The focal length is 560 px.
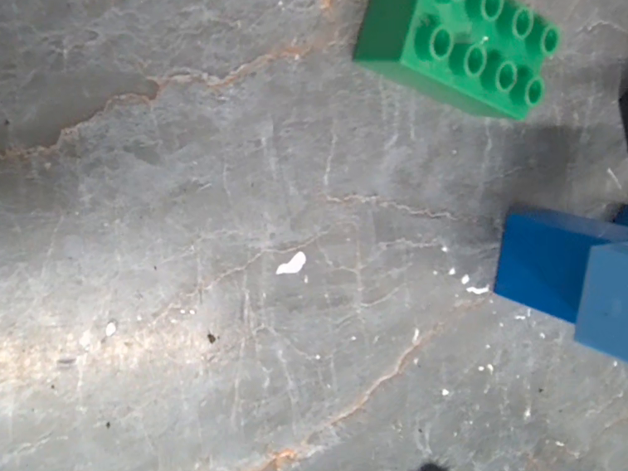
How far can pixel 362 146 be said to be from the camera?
0.197 meters

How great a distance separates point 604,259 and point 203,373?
13.4 centimetres

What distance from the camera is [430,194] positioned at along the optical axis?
0.226 m

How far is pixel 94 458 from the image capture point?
0.157 meters

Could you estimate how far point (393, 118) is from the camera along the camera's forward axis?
0.204 metres

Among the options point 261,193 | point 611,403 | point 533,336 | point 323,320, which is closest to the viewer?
point 261,193

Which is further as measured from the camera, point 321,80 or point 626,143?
point 626,143

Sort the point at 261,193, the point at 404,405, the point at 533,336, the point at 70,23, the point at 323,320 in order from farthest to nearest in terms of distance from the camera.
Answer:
the point at 533,336 > the point at 404,405 > the point at 323,320 > the point at 261,193 > the point at 70,23

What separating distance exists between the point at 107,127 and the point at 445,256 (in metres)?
0.148

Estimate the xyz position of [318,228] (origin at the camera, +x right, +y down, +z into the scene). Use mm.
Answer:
(0, -2, 193)

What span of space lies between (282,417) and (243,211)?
73 millimetres

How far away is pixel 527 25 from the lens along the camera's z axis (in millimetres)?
198

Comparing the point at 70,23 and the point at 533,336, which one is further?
the point at 533,336

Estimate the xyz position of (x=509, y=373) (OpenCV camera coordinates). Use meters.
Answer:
(0.079, 0.055, 0.291)

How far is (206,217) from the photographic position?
16.3 centimetres

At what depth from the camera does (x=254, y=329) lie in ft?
0.609

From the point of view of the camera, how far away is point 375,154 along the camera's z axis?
20.3cm

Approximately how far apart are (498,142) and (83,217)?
0.553ft

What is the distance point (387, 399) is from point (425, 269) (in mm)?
49

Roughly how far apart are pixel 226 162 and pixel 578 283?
144mm

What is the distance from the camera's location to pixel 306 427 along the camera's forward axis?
213mm

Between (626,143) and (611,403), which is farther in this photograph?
(611,403)

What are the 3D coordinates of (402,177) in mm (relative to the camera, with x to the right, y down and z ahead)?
(28, -20, 214)
